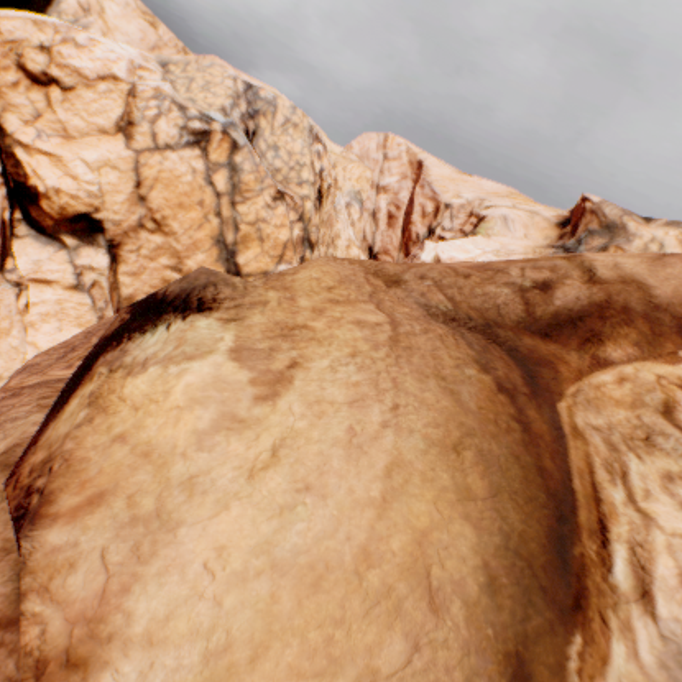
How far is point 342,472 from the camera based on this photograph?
2525 millimetres

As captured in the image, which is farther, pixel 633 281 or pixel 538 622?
pixel 633 281

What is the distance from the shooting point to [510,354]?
174 inches

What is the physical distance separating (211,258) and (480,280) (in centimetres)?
2709

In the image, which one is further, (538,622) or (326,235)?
(326,235)

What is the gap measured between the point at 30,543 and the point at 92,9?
36.0m

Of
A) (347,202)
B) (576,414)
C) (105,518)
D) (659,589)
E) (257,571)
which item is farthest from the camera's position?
(347,202)

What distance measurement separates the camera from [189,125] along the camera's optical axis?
2968 cm

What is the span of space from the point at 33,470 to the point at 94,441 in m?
0.41

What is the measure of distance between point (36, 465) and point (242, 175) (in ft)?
99.8

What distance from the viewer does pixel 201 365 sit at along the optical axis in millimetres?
2976

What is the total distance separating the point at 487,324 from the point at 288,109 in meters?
33.8

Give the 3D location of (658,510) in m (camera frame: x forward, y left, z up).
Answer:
(3.06, -2.00, -1.07)

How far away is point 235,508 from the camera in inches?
91.5

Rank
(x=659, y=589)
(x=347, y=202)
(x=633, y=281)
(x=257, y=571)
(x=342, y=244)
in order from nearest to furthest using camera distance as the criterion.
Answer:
(x=257, y=571), (x=659, y=589), (x=633, y=281), (x=342, y=244), (x=347, y=202)

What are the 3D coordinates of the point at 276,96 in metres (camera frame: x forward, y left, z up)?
(35.26, 3.86, 15.51)

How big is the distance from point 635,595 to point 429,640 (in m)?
1.25

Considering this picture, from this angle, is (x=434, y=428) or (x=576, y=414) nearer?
(x=434, y=428)

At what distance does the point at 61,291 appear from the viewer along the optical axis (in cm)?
2619

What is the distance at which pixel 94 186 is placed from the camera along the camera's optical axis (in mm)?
27045

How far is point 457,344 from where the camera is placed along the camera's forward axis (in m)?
3.99

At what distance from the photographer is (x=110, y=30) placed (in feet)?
104

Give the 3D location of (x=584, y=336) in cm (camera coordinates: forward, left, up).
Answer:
(499, -242, 5)
